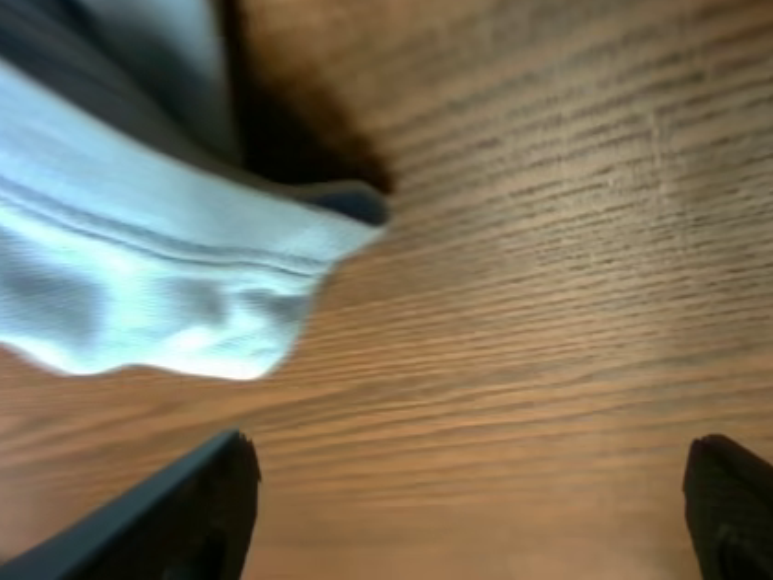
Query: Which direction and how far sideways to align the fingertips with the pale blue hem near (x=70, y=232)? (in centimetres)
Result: left: 6.1 centimetres
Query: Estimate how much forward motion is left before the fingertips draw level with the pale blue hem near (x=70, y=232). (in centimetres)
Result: 1.2 centimetres
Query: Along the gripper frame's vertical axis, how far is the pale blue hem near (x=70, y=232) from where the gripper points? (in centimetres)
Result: up: 3.5 centimetres
